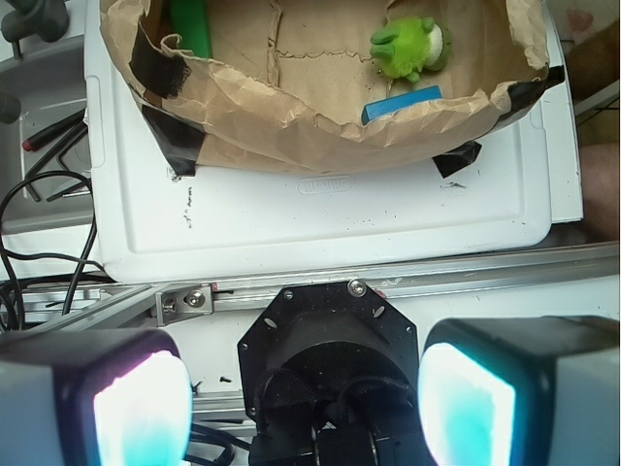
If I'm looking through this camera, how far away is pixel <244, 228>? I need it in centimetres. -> Pixel <244, 228> sits about 27.6 cm away.
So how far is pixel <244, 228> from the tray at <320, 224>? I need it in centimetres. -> Around 6.6 cm.
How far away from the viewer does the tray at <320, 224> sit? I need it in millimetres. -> I'd estimate 276 mm.
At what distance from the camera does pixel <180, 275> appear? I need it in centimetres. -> I'd say 27.5 cm.
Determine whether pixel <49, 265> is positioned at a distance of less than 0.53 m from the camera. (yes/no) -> yes
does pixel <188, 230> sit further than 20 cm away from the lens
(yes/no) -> yes
